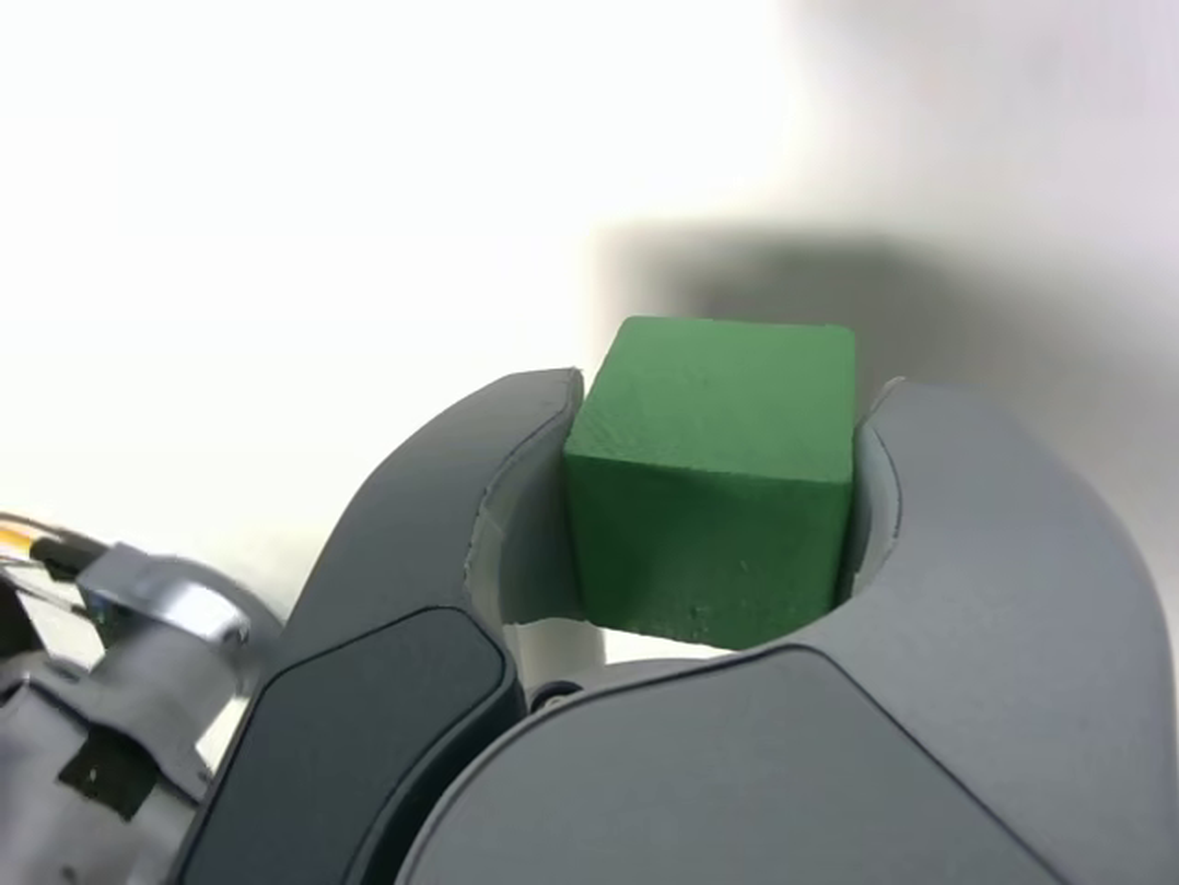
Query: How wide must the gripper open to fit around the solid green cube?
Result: Maybe 3.9cm.
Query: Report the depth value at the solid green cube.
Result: Estimated at 9.6cm.
